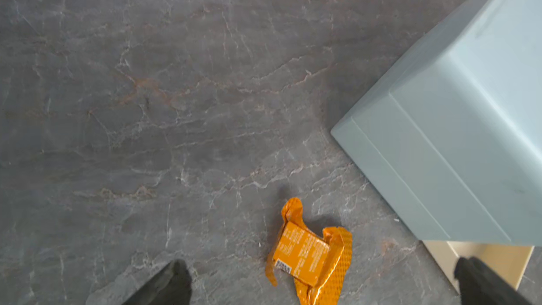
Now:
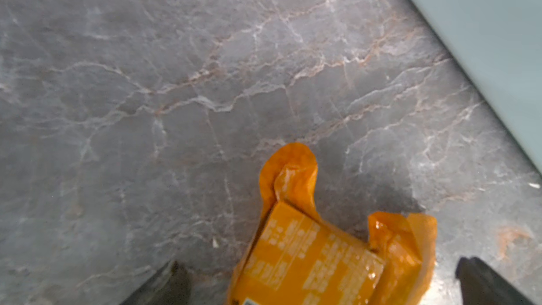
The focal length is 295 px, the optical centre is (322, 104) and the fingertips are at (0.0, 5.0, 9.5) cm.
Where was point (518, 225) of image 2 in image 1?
[390, 239]
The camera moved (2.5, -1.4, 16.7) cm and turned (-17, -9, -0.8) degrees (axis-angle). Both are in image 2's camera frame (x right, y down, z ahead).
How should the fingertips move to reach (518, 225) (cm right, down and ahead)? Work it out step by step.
Same point in image 1: (390, 239)
Lens distortion: small
With the camera's turn undone = (390, 239) rotated by (17, 9, 0.8) degrees = (432, 148)
Shift in x = 432 − 518 = -86 px
Pixels from centre = 432 − 322 = 110 px
Depth = (focal length × move right − pixels from centre × move ahead) ÷ shift = (295 × 2.5 − 110 × 16.7) ÷ (-86) = (737.5 − 1837) ÷ (-86) = -1099.5 ÷ (-86) = 12.8 cm
Right of the camera ≈ 8.5 cm
Down from the camera ≈ 4.9 cm
Offset = (right, down, depth) − fingertips = (8.5, 4.9, 12.8) − (0.0, 5.0, 9.5) = (8.5, -0.1, 3.3) cm
If I closed now, would that point be between the fingertips? no
